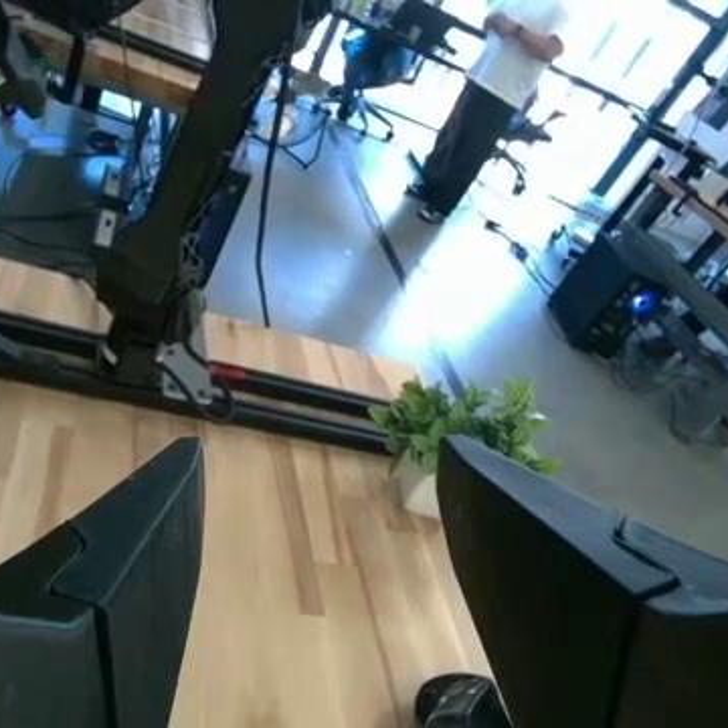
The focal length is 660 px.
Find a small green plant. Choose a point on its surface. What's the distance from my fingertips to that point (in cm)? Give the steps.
Where the fingertips would meet: pixel (337, 470), depth ≈ 10.9 cm
Small green plant: pixel (423, 415), depth ≈ 62.5 cm
Ahead = object depth - fingertip depth = 62.5 - 10.9 = 51.6 cm
Right of the fingertips ≈ 13.2 cm
Down from the fingertips ≈ 3.6 cm
Straight-line distance = √(ahead² + right² + down²) = √(51.6² + 13.2² + 3.6²) = 53.4 cm
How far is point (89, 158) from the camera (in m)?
2.70
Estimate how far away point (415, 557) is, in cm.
63.3
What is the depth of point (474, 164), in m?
3.94
